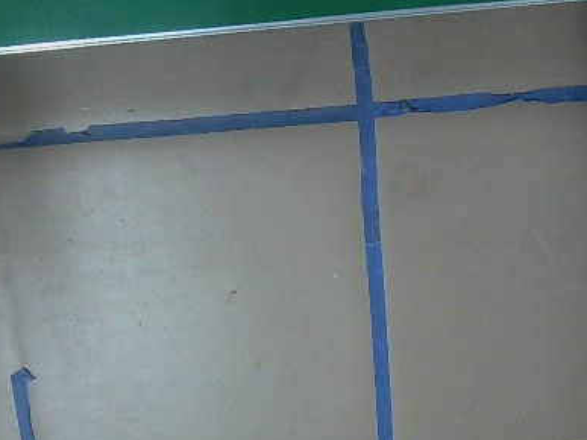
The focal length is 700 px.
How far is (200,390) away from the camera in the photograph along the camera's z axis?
1.580ft

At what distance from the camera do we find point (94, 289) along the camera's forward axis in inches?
18.70

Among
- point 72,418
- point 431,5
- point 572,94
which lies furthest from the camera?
point 72,418

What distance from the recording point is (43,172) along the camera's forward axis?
465 mm

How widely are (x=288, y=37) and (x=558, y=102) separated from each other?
0.570 feet

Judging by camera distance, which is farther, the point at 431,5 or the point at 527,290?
the point at 527,290

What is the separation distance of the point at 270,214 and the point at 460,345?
154 mm

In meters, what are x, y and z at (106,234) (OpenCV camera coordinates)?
(-0.122, 0.010, 0.468)

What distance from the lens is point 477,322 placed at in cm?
46.1

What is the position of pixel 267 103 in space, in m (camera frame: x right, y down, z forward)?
(-0.016, -0.073, 0.448)

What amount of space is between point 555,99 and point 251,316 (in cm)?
24.1

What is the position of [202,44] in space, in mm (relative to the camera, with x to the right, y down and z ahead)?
(-57, -109, 445)

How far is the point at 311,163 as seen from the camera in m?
0.452

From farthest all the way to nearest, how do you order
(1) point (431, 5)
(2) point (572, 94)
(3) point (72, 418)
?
(3) point (72, 418)
(2) point (572, 94)
(1) point (431, 5)

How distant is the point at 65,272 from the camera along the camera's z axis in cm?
47.4

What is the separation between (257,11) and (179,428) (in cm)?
28.6

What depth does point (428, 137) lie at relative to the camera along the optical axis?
444 millimetres

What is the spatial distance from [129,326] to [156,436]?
0.081m

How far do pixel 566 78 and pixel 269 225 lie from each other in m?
0.209

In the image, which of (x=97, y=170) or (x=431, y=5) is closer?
(x=431, y=5)

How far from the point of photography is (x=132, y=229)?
467 mm

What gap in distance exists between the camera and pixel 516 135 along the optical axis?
1.443 ft
